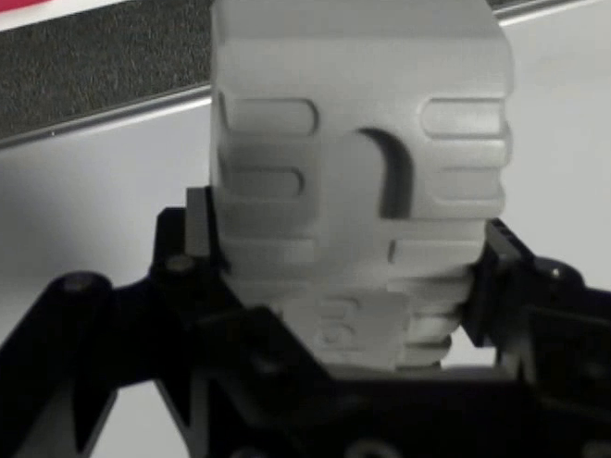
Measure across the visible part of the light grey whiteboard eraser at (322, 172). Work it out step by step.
Real span ≈ 5.6 cm
Endpoints: (210, 171), (501, 176)
Apparent span = √((501 - 210)² + (176 - 171)²) = 291 px
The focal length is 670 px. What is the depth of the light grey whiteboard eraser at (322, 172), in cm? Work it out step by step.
Distance = focal length · real span / apparent span = 670 · 5.6 / 291 = 12.9 cm
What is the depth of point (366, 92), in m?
0.124
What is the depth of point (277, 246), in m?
0.136
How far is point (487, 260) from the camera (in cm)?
13.7
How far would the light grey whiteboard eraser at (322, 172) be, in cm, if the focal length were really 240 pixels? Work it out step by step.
Distance = focal length · real span / apparent span = 240 · 5.6 / 291 = 4.6 cm
